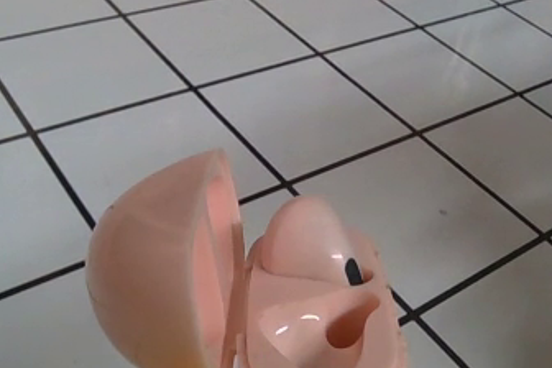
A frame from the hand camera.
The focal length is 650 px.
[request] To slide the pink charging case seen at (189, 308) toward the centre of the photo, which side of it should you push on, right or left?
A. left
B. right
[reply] A
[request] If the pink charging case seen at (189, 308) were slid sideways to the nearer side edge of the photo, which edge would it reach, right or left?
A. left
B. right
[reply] A
